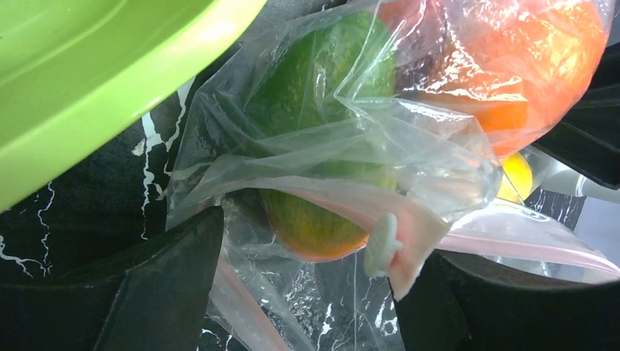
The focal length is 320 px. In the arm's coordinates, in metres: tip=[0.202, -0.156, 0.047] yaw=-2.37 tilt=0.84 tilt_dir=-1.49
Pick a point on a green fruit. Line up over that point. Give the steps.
Green fruit: at (307, 102)
Spot straight below the gripper: (299, 216)
Gap right in the image ~ -0.010 m (as if seen from straight overhead; perspective puts the point's pixel right of the landing spot)
Gap up in the image ~ 0.053 m
Image right, in the arm's axes = (cos(yaw), sin(yaw)) = (cos(-2.37), sin(-2.37)) = (-0.717, -0.697)
Image up, in the arm's axes = (-sin(yaw), cos(yaw)) = (0.697, -0.717)
Move = gap right * image right + gap up * image up = -0.010 * (-0.717, -0.697) + 0.053 * (0.697, -0.717) = (0.044, -0.031) m
New position = tip + move = (0.202, -0.156) + (0.044, -0.031) = (0.246, -0.187) m
Length of the move = sqrt(0.044**2 + (-0.031)**2) = 0.054 m
Lined up before the move (within 0.02 m)? 0.054 >= 0.02, so no
